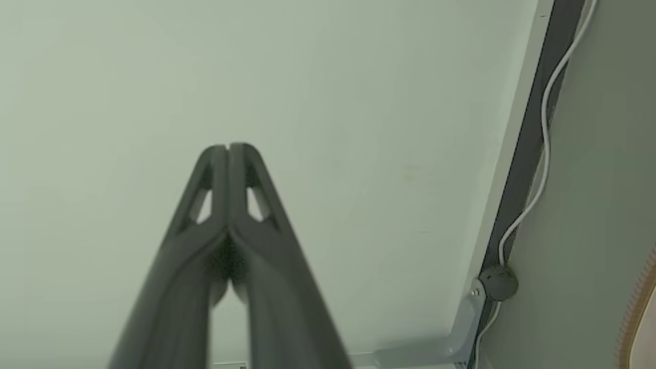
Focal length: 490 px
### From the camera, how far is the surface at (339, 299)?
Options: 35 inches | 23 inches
35 inches

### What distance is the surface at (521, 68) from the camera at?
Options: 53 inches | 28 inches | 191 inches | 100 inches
28 inches

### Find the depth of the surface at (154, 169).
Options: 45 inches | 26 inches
26 inches

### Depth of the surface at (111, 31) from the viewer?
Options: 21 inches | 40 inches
21 inches

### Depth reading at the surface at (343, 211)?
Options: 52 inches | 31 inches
31 inches

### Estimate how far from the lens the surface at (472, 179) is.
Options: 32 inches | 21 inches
32 inches

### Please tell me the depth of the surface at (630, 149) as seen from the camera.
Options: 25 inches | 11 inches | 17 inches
25 inches

